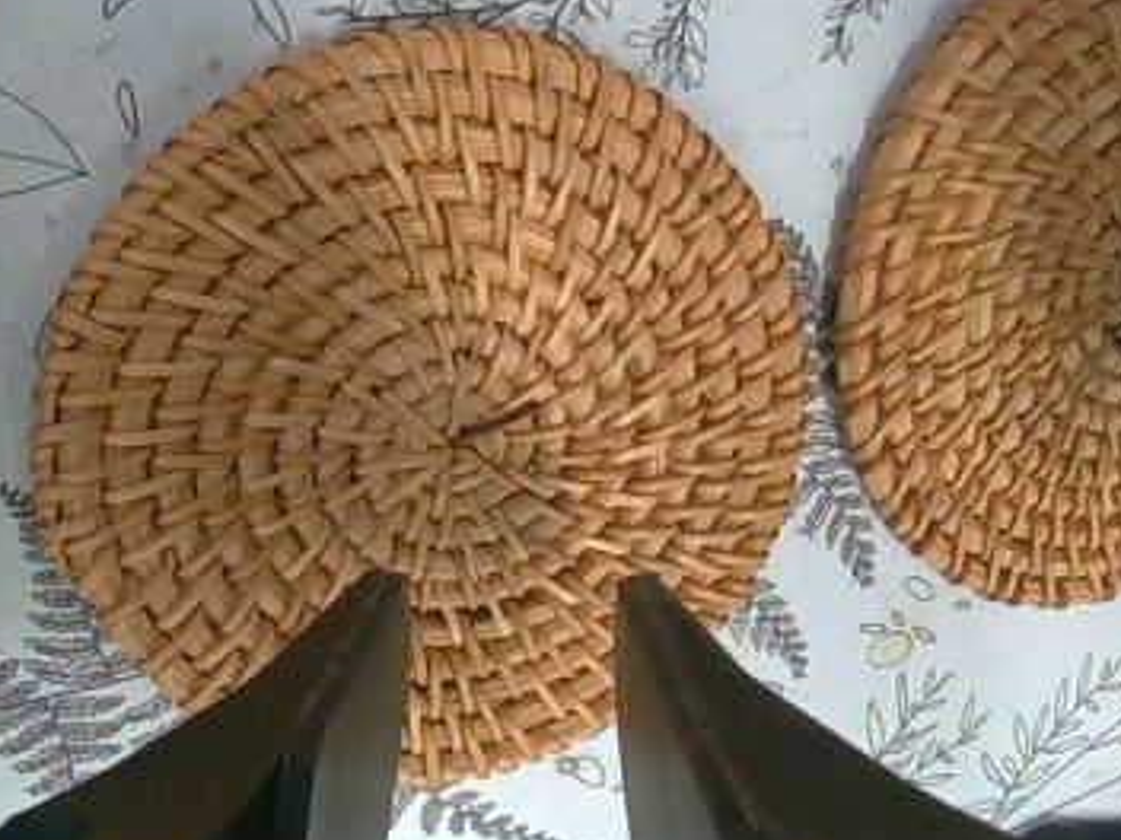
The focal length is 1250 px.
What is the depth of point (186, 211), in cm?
13.5
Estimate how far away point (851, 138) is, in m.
0.168
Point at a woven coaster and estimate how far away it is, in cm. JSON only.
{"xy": [441, 310], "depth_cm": 14.9}
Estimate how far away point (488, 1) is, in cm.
14.5
